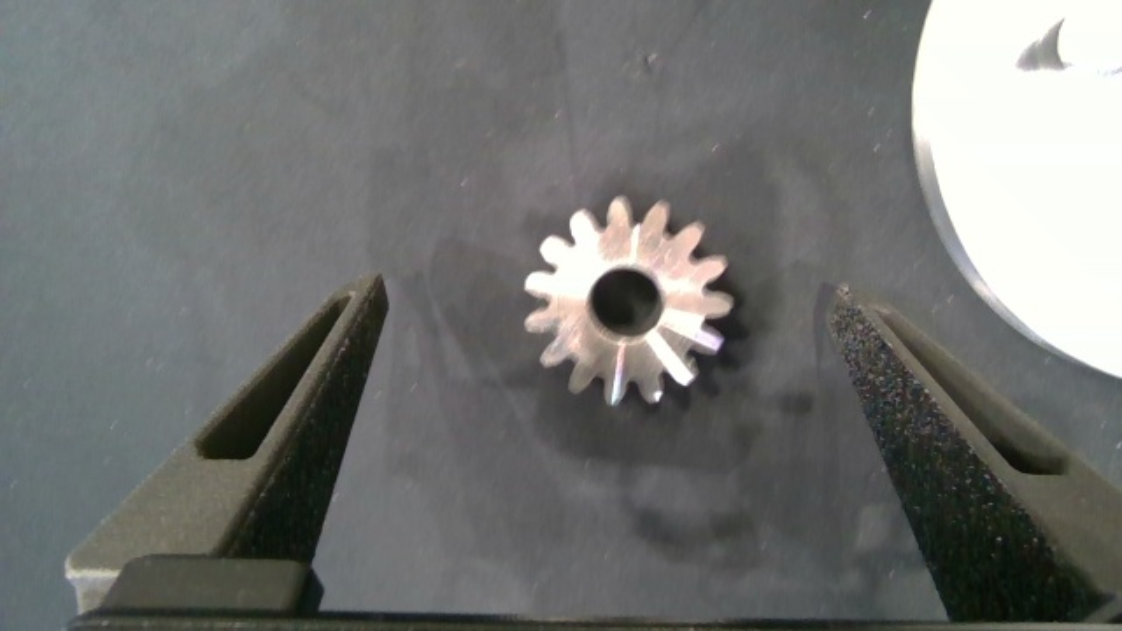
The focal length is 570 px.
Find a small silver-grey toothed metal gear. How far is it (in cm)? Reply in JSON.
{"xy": [633, 335], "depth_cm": 12.1}
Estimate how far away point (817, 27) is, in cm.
12.9
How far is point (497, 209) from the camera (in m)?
0.141
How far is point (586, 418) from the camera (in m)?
0.148
